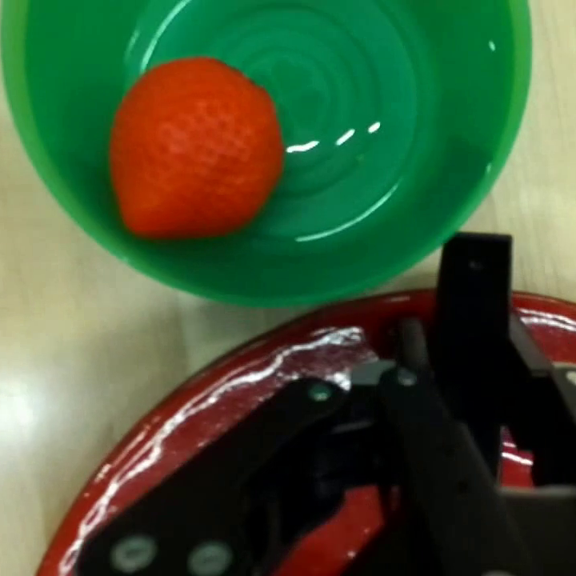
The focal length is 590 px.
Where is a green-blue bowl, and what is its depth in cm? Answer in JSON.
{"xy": [400, 199], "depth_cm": 18.1}
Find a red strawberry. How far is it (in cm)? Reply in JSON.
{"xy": [197, 146], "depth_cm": 13.7}
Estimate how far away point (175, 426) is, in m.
0.175
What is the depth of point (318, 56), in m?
0.183
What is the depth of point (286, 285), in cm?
16.1
